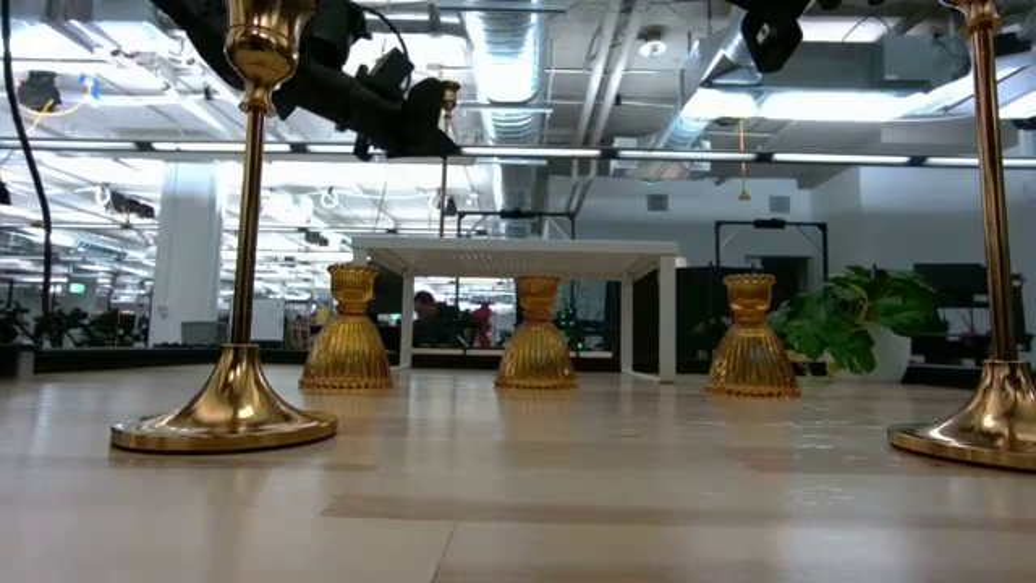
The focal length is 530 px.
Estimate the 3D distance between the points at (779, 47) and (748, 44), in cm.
4.4
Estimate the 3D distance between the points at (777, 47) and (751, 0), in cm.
6.0
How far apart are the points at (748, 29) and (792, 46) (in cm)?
5.7
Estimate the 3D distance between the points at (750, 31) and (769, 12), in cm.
7.8
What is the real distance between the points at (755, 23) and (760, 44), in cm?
2.9
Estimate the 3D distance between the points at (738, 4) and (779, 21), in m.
0.038
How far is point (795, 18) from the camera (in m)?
0.454
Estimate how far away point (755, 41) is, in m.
0.483
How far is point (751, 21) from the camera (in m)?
0.490
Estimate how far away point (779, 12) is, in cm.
41.5
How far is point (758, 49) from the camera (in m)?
0.480
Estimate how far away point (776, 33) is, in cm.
43.3
